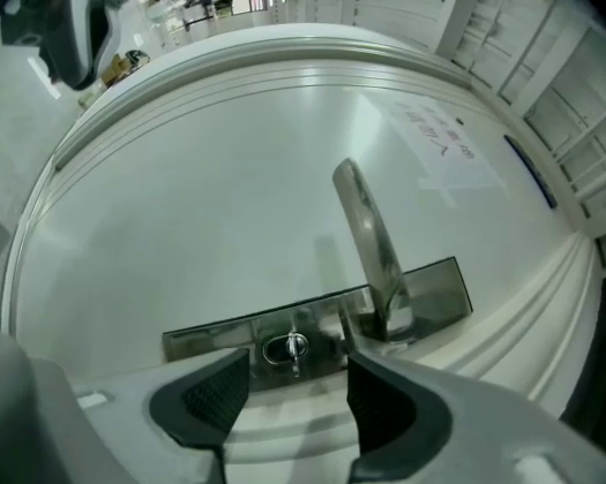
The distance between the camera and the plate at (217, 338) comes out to 0.130 m.
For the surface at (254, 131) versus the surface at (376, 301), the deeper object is the surface at (254, 131).
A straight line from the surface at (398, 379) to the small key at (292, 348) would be 0.091 m long.
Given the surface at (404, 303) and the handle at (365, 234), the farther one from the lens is the handle at (365, 234).
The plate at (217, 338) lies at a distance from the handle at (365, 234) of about 0.149 m.
